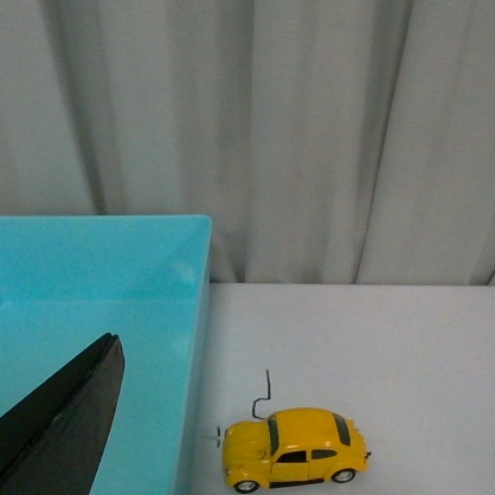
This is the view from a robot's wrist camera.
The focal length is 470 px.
<question>From end to end, how long is the yellow beetle toy at (295, 449)? Give it in metres. Round it.</question>
<answer>0.11</answer>
<question>Give the depth of the yellow beetle toy at (295, 449) relative to the camera. Give it in metres. Round it.</question>
<answer>0.32</answer>
